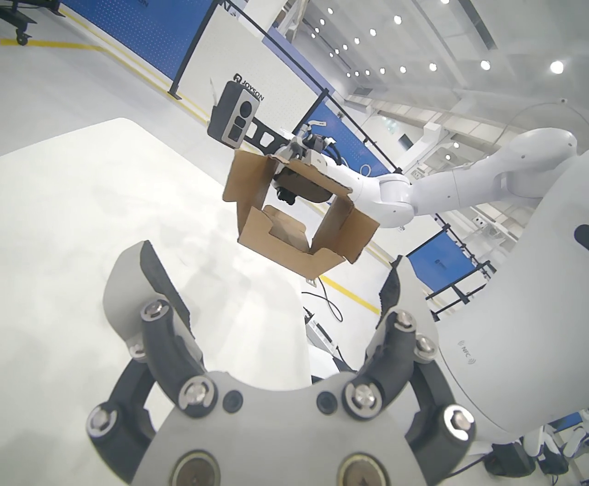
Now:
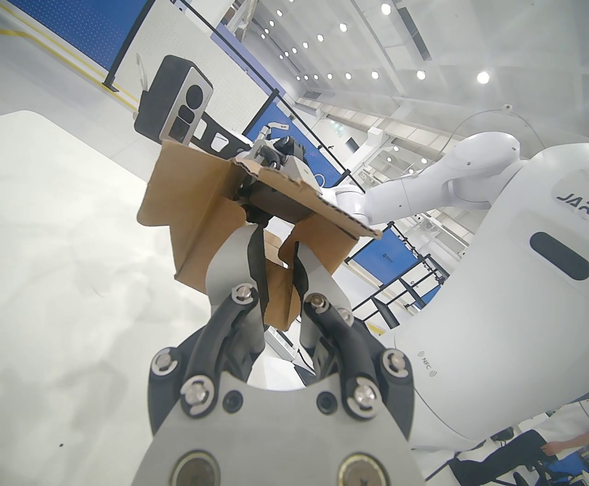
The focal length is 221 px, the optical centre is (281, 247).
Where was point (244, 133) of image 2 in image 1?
[293, 132]
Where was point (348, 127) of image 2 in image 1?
[402, 123]
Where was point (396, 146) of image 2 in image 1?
[457, 142]
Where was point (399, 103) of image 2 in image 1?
[460, 96]
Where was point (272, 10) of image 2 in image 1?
[323, 9]
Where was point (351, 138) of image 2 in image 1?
[405, 134]
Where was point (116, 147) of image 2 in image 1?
[179, 149]
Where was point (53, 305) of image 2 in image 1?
hidden
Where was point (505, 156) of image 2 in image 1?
[560, 151]
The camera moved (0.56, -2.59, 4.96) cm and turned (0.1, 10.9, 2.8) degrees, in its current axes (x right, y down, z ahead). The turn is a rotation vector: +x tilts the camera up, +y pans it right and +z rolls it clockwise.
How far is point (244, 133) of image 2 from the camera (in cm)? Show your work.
Match in image 1: (293, 132)
Lens distortion: small
Without the rotation = (293, 132) rotated by (-0.1, -10.9, -2.8) degrees = (245, 132)
Disparity in x = 245 − 244 = 1 px, too small to triangulate
Depth by eye ≈ 267.3 cm
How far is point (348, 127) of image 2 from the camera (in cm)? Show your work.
Match in image 1: (402, 123)
Lens distortion: small
Without the rotation = (402, 123) rotated by (-0.1, -10.9, -2.8) degrees = (346, 129)
Disparity in x = 346 − 348 = -2 px, too small to triangulate
Depth by eye ≈ 559.2 cm
